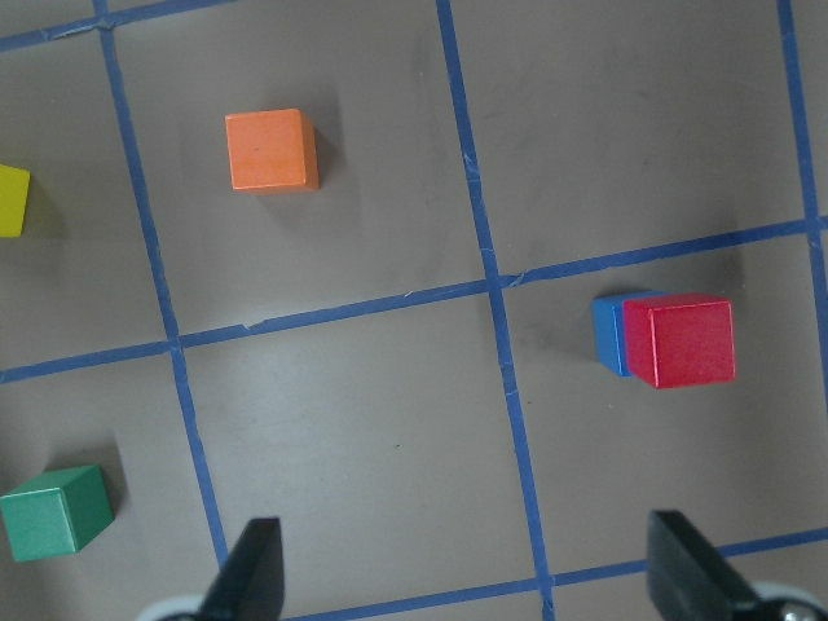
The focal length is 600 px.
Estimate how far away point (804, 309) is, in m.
0.439
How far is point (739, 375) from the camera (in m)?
0.446
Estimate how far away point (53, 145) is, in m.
0.436
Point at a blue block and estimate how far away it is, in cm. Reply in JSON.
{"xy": [608, 309], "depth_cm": 40.4}
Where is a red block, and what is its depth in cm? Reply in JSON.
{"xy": [679, 335], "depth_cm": 34.6}
